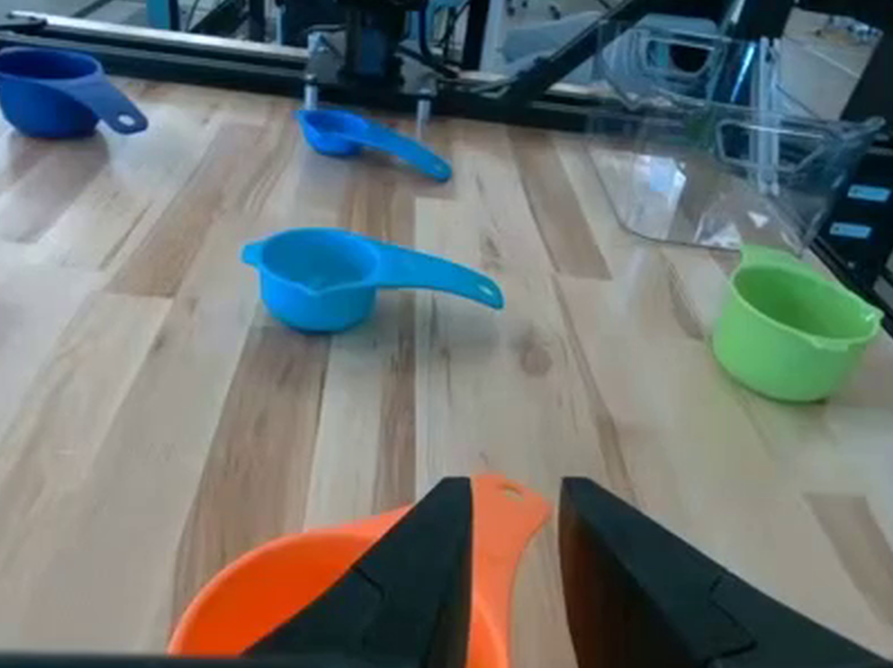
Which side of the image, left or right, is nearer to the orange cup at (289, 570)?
Left.

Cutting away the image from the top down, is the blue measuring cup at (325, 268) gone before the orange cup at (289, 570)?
Yes.

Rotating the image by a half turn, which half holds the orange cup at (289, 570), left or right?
Right.

